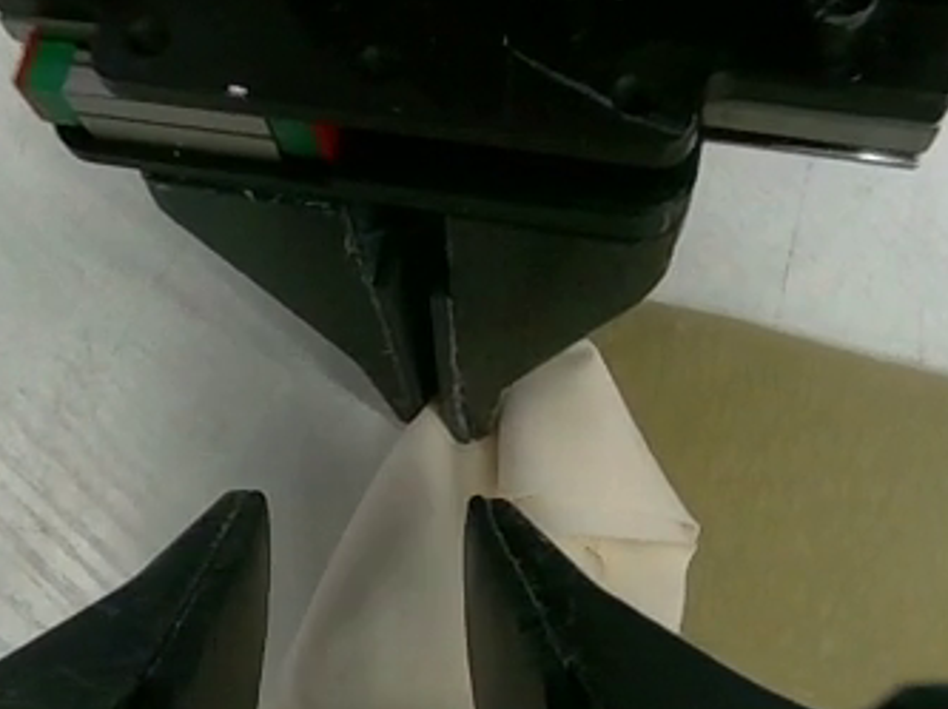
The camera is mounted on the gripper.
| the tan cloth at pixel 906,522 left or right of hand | Right. |
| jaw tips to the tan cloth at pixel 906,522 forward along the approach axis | 2.1 cm. |
